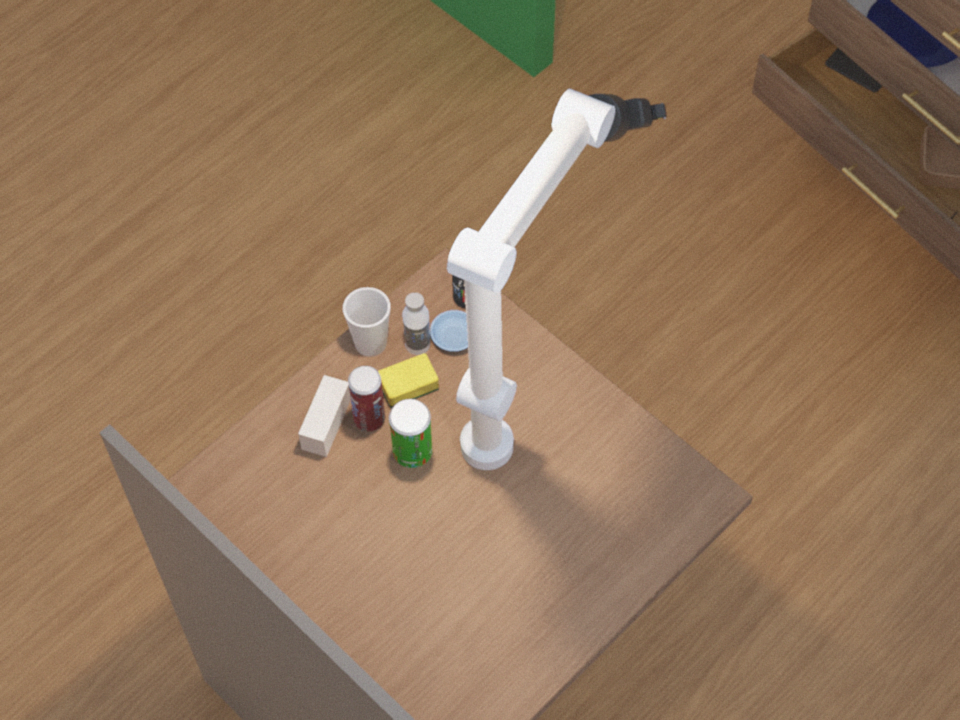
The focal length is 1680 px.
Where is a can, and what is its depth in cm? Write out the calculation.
Position in the image: (411, 433)
Endpoints: (391, 434), (431, 432)
Span in the image = sqrt((431 - 391)^2 + (434 - 432)^2) = 40 px
Actual span: about 6.4 cm
Distance = focal length * actual span / span in the image = 1680 * 6.4 / 40 = 268.8 cm
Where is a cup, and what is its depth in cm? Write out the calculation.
Position in the image: (368, 320)
Endpoints: (366, 288), (366, 355)
Span in the image = 355 - 288 = 67 px
Actual span: about 11.6 cm
Distance = focal length * actual span / span in the image = 1680 * 11.6 / 67 = 290.9 cm
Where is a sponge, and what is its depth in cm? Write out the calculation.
Position in the image: (409, 380)
Endpoints: (382, 390), (433, 370)
Span in the image = sqrt((433 - 382)^2 + (390 - 370)^2) = 55 px
Actual span: about 9.3 cm
Distance = focal length * actual span / span in the image = 1680 * 9.3 / 55 = 284.1 cm
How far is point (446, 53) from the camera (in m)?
4.30
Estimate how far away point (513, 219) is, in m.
2.32
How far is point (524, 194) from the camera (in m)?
2.35
